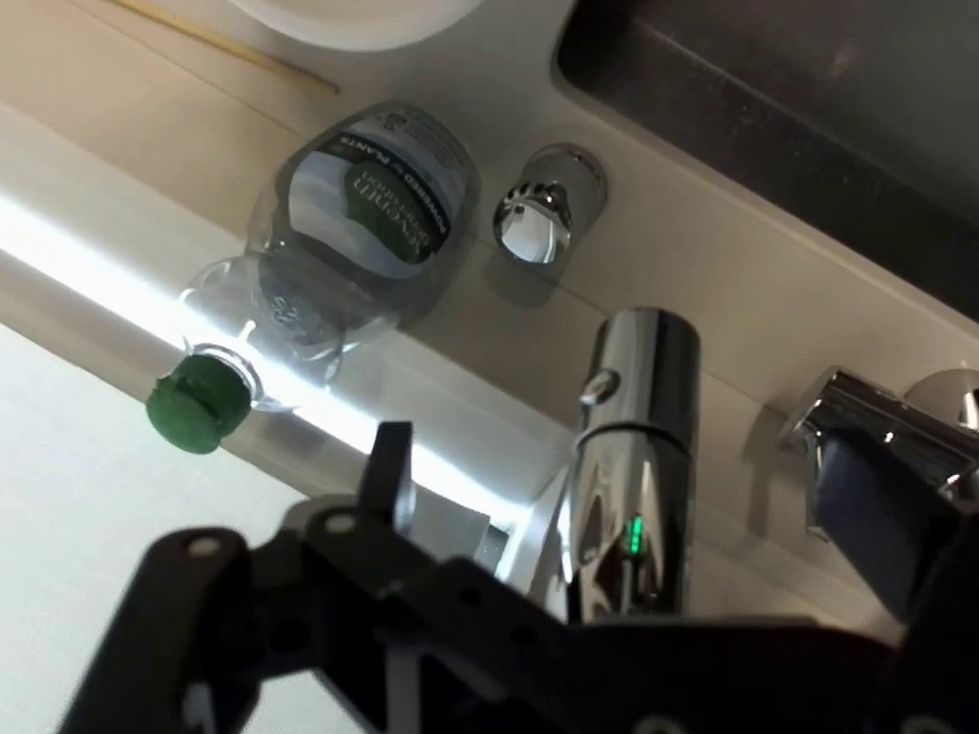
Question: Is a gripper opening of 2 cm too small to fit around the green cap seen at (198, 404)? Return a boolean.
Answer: True

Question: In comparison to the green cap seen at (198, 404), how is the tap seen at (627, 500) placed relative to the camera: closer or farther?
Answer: Closer.

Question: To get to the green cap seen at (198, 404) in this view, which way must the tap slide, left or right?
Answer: Left.

